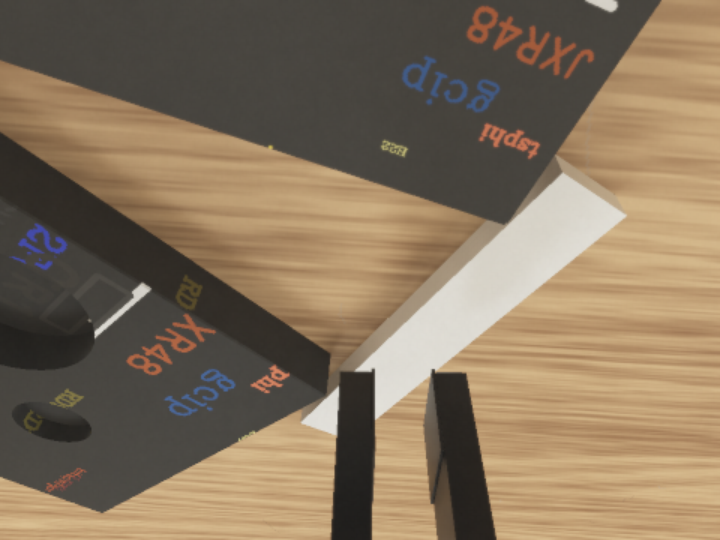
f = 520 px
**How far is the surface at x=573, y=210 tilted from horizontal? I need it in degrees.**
0 degrees

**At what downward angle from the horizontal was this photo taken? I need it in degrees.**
47 degrees

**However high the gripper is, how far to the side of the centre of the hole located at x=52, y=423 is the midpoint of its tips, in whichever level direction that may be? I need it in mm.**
127 millimetres

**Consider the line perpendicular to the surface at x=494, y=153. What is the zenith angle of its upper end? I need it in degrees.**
0 degrees

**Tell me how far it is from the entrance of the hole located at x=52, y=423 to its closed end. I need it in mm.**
7 millimetres

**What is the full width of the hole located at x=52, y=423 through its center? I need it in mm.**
26 millimetres

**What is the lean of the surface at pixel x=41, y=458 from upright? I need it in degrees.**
90 degrees

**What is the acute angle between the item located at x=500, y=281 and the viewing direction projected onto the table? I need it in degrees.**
29 degrees

